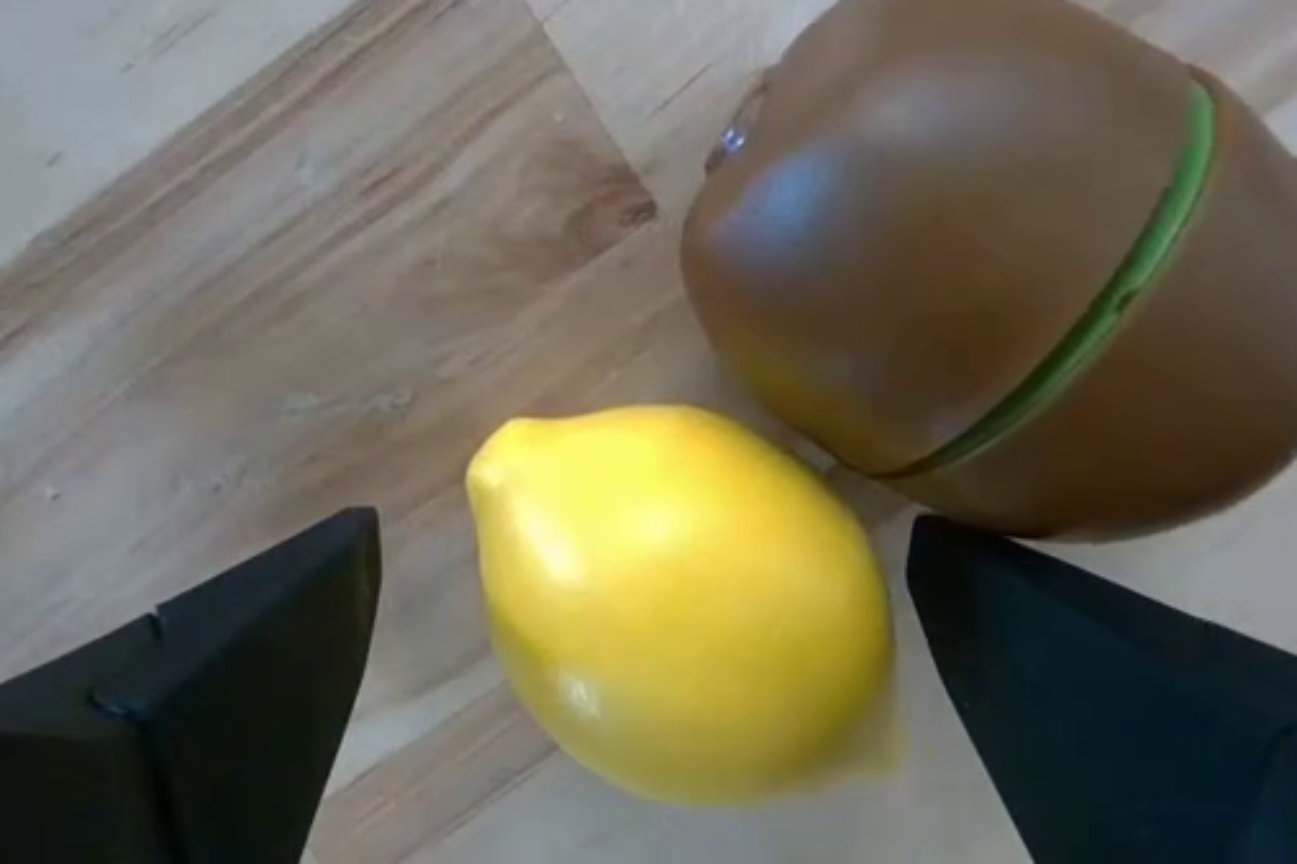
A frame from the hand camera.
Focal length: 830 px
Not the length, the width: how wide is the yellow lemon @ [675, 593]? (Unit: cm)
4.3 centimeters
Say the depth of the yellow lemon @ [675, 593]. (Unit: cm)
8.4 centimeters
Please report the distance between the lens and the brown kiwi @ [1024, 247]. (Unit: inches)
2.9 inches
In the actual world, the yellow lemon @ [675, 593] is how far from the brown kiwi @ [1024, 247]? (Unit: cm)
4.5 centimeters
